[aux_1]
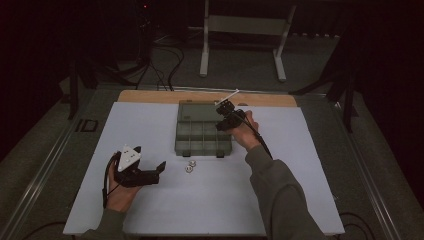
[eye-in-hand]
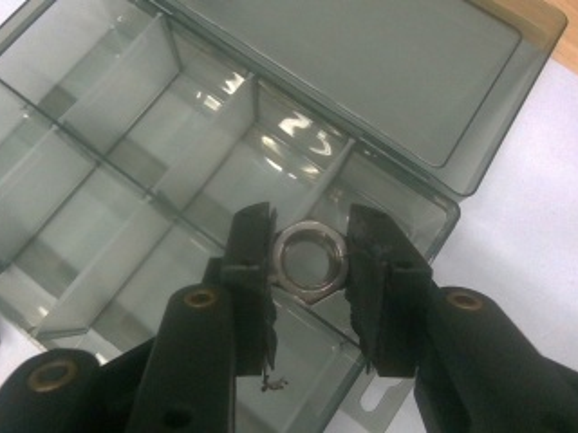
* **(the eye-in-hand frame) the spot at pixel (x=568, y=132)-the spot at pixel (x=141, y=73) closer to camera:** the spot at pixel (x=141, y=73)
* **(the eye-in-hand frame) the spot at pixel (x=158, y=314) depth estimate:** 17.2 cm
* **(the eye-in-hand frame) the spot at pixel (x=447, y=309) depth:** 6.8 cm
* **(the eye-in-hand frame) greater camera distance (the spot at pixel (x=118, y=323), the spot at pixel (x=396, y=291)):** the spot at pixel (x=118, y=323)
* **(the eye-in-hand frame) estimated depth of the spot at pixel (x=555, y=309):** 18.4 cm
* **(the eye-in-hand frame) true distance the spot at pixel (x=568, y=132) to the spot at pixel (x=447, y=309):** 18.7 cm
